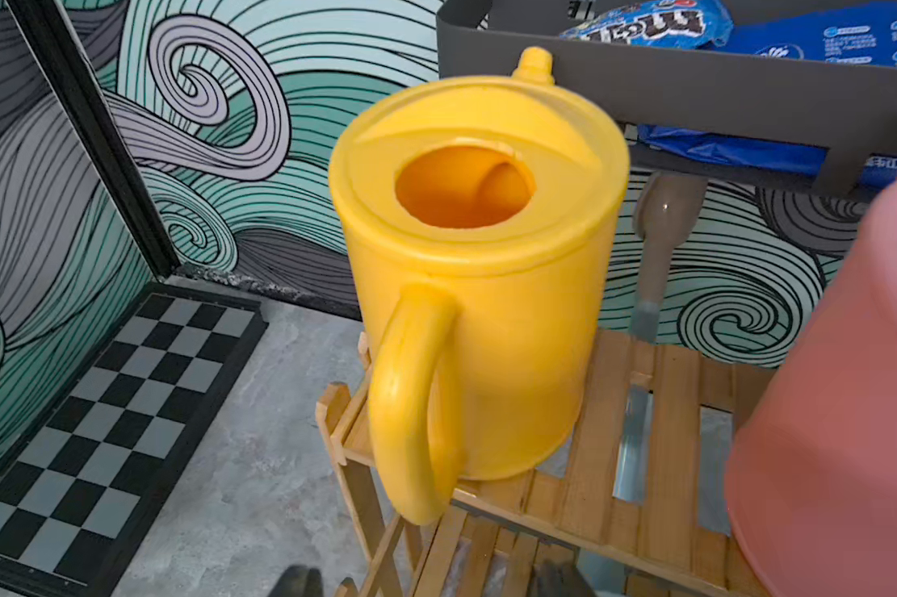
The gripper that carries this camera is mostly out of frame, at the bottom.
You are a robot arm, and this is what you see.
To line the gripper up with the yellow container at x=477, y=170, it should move 1.9 cm to the right and 3.5 cm up.
